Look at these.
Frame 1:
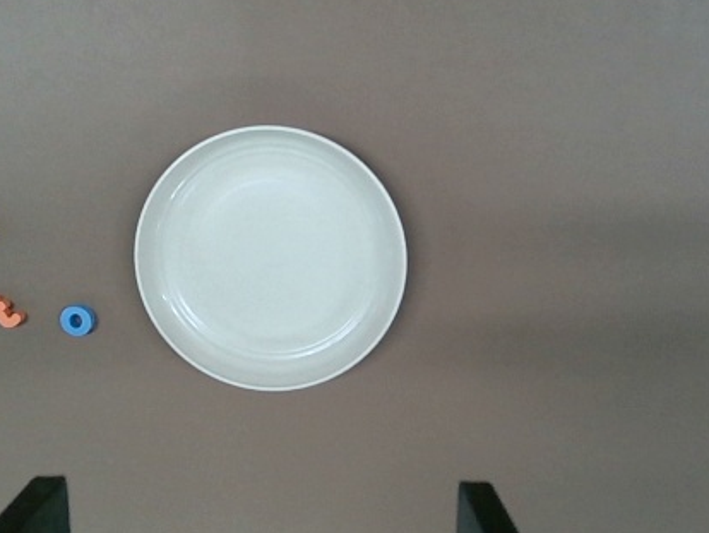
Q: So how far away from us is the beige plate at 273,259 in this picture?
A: It's about 0.500m away.
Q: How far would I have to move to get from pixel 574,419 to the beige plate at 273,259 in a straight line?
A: It's about 0.270m.
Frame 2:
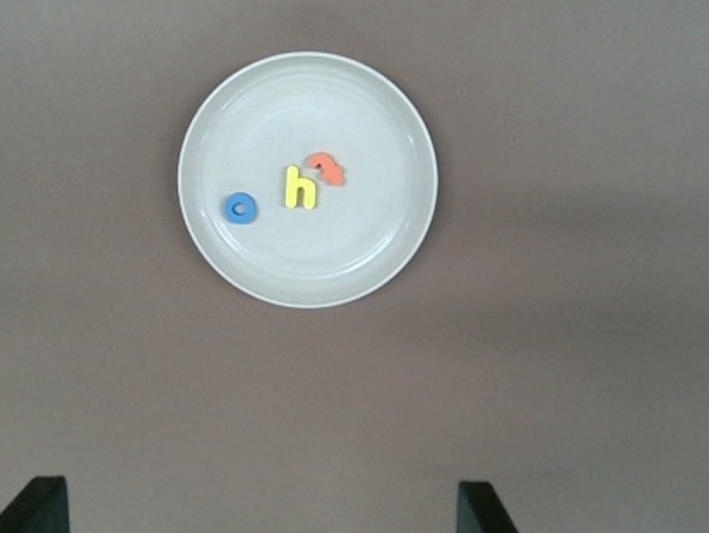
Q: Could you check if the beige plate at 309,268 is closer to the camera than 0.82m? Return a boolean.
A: true
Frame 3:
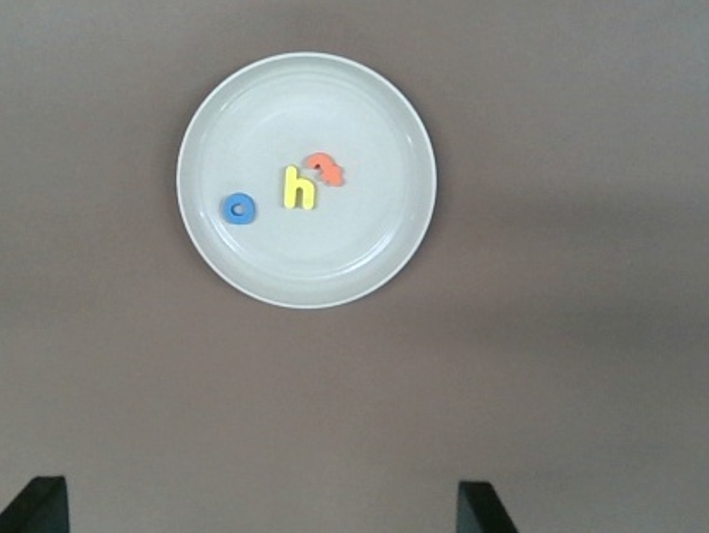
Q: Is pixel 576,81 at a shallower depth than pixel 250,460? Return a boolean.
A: true
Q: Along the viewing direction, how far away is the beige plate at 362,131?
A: About 0.512m.
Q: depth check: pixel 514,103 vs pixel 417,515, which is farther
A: Pixel 417,515 is further away.
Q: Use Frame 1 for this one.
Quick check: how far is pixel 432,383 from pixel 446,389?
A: I get 0.012m.
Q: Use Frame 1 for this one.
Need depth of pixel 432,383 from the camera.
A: 0.530m or so.
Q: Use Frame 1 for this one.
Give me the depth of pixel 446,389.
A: Approximately 0.532m.
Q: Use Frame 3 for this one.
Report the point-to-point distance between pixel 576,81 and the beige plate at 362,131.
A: Somewhere around 0.166m.
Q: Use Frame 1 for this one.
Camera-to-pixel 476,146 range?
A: Maybe 0.482m.
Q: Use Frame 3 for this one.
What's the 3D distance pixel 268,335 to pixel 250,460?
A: Just about 0.128m.
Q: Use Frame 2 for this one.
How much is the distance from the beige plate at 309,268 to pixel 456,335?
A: I'd say 0.140m.
